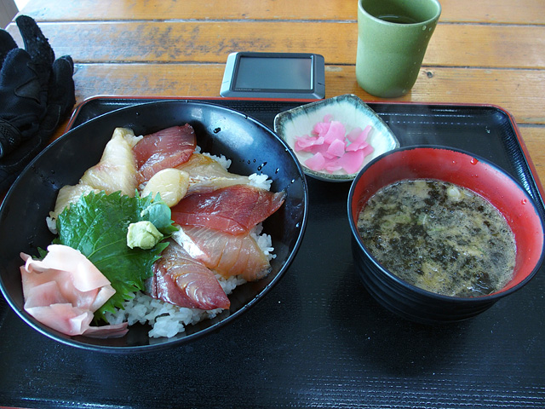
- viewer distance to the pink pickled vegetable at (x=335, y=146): 0.414 m
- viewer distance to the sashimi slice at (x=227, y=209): 0.351 m
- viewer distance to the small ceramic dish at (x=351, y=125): 0.445 m
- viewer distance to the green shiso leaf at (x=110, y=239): 0.326 m
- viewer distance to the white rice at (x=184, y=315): 0.317 m
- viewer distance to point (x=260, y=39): 0.577 m
